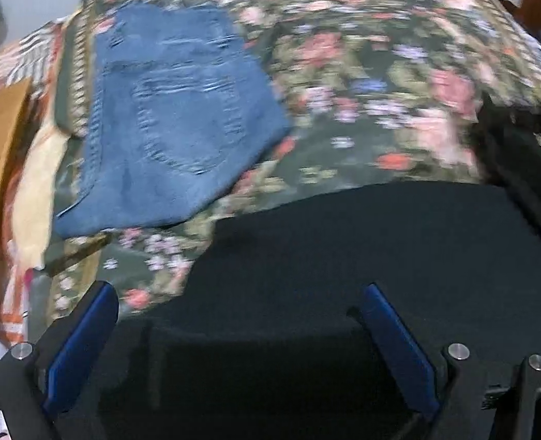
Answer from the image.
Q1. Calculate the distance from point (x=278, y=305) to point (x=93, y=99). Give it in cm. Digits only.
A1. 31.7

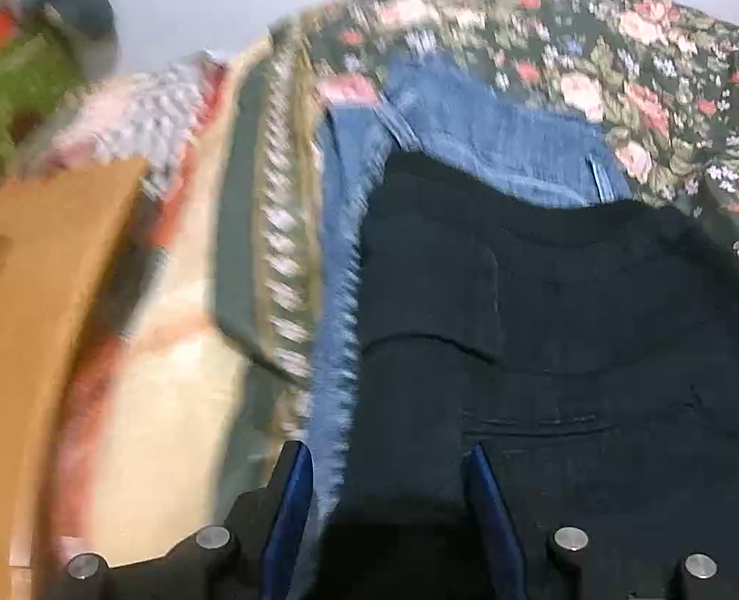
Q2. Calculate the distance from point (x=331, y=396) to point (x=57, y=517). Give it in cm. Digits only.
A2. 19.3

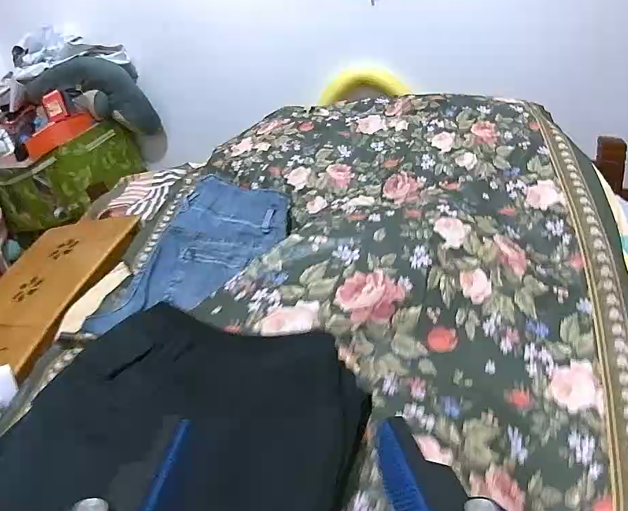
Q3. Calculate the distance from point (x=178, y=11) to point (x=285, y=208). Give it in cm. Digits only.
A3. 121.4

